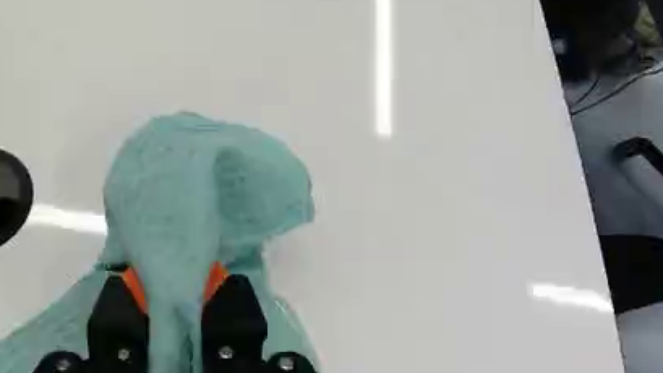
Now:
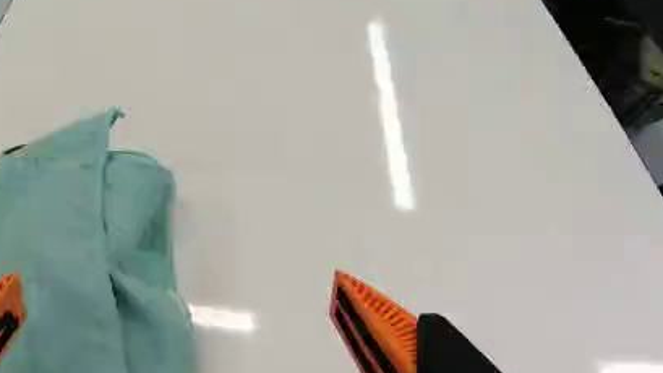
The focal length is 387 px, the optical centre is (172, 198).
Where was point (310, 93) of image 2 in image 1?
[274, 96]
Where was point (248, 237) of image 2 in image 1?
hidden
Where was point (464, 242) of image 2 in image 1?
[396, 270]
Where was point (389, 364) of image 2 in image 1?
moved
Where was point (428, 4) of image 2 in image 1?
out of view
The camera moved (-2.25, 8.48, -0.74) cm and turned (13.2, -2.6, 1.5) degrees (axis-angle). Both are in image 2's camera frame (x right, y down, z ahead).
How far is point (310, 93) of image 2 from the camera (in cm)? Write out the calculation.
Same point in image 1: (274, 96)
Lens distortion: small
With the camera's turn undone = (274, 96) rotated by (-13.2, 2.6, -1.5) degrees = (288, 184)
Shift in y = 184 − 93 = 91 px
Pixels from centre = 184 − 198 = -14 px
Depth = (focal length × move down − pixels from centre × move ahead) / shift = (387 × 8.48 − (-14) × (-0.74)) / 91 = (3281.76 − 10.36) / 91 = 3271.4 / 91 = 35.9 cm
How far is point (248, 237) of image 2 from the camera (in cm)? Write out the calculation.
Same point in image 1: hidden, so can't triangulate
Depth ≈ 28.3 cm
